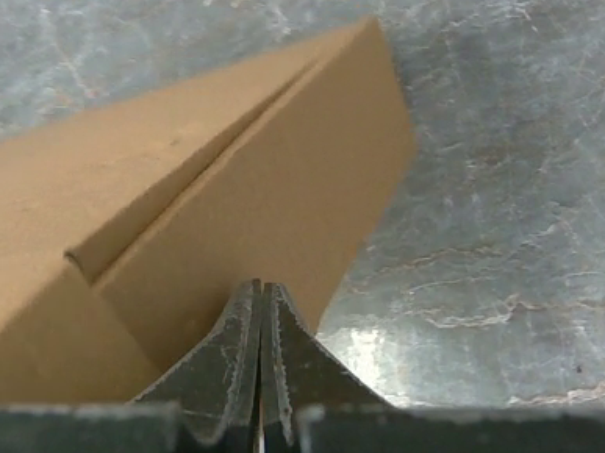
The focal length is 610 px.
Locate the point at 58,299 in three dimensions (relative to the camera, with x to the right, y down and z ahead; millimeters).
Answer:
(-45, 13, 110)

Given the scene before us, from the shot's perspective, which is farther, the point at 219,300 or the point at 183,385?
the point at 219,300

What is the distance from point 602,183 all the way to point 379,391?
0.137 metres

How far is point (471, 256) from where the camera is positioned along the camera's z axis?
28.2cm

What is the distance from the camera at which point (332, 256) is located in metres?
0.201

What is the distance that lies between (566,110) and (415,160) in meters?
0.068

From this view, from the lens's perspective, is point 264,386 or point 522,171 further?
point 522,171

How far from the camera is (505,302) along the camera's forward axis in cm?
27.5

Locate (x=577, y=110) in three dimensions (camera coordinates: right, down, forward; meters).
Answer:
(0.117, -0.050, 0.264)

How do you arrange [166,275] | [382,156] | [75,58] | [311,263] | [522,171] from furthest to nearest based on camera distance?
1. [75,58]
2. [522,171]
3. [382,156]
4. [311,263]
5. [166,275]

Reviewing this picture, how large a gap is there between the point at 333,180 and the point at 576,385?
0.478 ft

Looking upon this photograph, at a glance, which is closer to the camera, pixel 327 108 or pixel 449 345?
pixel 327 108

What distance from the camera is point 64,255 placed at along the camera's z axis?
120 mm

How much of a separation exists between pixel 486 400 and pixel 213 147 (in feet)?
0.610

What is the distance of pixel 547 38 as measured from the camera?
0.883 ft

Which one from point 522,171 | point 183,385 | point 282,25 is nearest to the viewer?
point 183,385

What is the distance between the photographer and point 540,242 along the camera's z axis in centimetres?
27.0

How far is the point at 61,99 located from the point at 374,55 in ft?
0.807

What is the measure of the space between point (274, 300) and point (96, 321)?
3.6 cm

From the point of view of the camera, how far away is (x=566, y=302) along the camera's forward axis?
265mm

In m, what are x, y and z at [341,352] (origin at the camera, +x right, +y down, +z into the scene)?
(0.019, 0.063, 0.308)

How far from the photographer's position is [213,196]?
0.486 feet

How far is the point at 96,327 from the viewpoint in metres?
0.118
